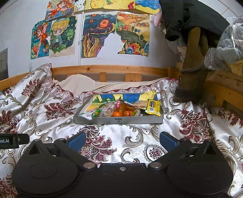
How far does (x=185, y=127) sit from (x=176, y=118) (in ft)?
0.209

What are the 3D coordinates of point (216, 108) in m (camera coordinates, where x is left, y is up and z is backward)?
(-0.377, -0.015, -0.347)

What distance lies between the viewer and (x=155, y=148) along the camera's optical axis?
298 millimetres

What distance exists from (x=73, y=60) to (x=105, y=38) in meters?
0.296

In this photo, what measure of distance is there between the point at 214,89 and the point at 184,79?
15.9 centimetres

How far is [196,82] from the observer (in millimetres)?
399

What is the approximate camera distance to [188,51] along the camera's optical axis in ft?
1.316

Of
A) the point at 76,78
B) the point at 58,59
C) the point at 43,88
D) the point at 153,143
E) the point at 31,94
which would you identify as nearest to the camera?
the point at 153,143

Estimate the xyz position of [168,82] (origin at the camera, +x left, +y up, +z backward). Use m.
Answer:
(-0.243, 0.121, -0.574)

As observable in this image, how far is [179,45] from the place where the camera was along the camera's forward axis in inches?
20.43

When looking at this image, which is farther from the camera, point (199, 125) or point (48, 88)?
point (48, 88)

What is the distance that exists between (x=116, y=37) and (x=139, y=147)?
0.761m

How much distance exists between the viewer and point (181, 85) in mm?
436

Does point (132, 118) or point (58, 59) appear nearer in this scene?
point (132, 118)

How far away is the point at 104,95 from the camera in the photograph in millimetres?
624

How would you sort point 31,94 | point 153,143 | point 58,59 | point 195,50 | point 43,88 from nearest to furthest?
point 153,143 → point 195,50 → point 31,94 → point 43,88 → point 58,59

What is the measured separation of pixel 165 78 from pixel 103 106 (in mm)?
440

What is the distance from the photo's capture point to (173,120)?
16.42 inches

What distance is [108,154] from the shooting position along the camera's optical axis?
0.948 feet

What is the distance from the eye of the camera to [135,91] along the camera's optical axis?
0.662 m

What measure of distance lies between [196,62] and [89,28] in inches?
30.07

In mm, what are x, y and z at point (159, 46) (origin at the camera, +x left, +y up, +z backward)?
(-278, 447, -760)

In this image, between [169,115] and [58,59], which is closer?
[169,115]
